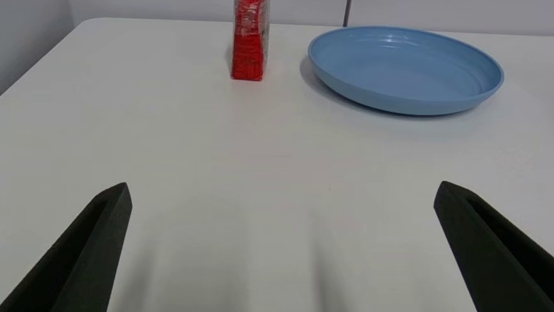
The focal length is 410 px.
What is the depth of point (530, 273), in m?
0.088
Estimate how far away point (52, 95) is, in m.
0.394
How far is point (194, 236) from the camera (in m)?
0.256
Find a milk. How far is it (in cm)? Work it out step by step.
Pixel: (250, 31)
Edge pixels: (233, 30), (268, 31)
Apparent size = sqrt((268 - 233)^2 + (31 - 30)^2) = 35 px
Physical size: about 3.5 cm
Distance = focal length * physical size / apparent size = 410 * 3.5 / 35 = 41.0 cm
